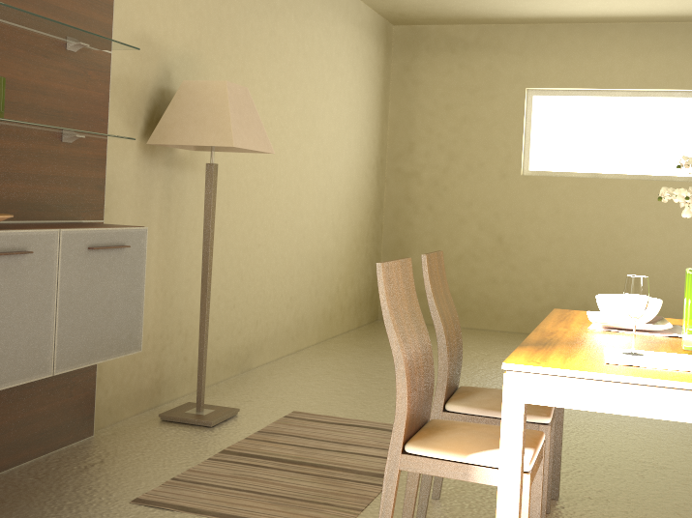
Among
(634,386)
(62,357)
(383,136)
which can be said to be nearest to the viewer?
(634,386)

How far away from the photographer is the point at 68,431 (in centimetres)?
405

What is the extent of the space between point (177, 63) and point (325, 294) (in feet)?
9.72

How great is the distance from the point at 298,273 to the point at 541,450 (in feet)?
13.2

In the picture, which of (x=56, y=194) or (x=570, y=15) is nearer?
(x=56, y=194)

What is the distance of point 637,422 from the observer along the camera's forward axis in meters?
4.98

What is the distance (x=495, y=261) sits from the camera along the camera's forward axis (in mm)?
8335

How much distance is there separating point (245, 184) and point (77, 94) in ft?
6.13

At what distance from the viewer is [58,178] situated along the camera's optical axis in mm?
3826

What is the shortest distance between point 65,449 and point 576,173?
5.65 meters

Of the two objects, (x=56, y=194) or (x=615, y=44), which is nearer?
(x=56, y=194)

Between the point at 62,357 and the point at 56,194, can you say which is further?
the point at 56,194

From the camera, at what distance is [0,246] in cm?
304

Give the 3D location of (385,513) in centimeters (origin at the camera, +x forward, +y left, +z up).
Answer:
(267, -12, -78)

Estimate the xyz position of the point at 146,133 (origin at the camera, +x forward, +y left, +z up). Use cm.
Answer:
(452, 105, 66)

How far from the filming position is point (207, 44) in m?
5.05

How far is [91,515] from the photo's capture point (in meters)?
3.23

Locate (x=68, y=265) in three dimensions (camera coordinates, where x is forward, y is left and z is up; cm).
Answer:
(340, 108, -2)

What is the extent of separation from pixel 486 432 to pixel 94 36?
2.27m

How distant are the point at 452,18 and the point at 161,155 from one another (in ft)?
14.2

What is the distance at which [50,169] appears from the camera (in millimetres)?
3776

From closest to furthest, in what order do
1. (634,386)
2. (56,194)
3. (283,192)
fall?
(634,386) < (56,194) < (283,192)

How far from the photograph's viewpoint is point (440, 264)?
3.45 metres
